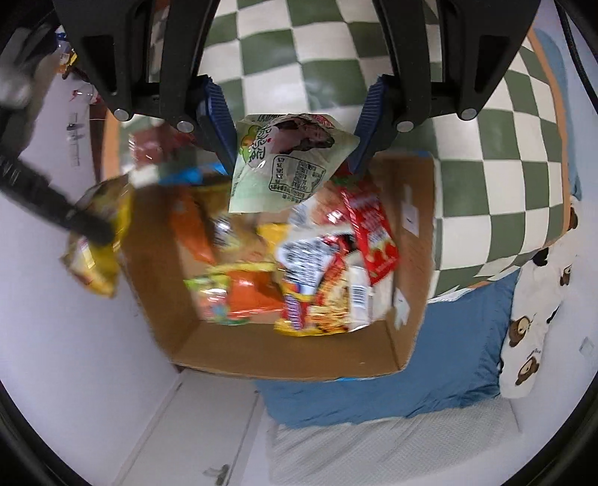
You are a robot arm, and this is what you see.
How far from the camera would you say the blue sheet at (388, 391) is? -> From where the picture was taken, the blue sheet at (388, 391) is about 32.4 inches away.
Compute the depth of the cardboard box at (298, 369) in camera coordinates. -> From the lens, the cardboard box at (298, 369) is about 10.2 inches away.
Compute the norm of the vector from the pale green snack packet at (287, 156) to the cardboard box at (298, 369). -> Between the pale green snack packet at (287, 156) and the cardboard box at (298, 369), the distance is 10.4 inches.
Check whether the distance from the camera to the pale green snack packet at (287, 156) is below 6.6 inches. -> Yes.
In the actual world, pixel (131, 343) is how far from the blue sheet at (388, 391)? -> The distance of pixel (131, 343) from the blue sheet at (388, 391) is about 69.9 inches.
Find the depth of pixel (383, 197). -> Pixel (383, 197) sits 10.9 inches from the camera.
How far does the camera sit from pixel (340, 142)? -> The scene depth at pixel (340, 142) is 4.1 inches.
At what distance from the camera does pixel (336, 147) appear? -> In camera coordinates, pixel (336, 147) has a depth of 4.1 inches.
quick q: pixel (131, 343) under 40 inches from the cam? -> No.
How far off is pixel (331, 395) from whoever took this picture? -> From the viewpoint of this photo, pixel (331, 395) is 34.1 inches away.
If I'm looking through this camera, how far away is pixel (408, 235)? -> Pixel (408, 235) lies at roughly 9.3 inches from the camera.
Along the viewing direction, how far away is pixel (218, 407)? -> From the viewpoint of this photo, pixel (218, 407) is 51.8 inches away.
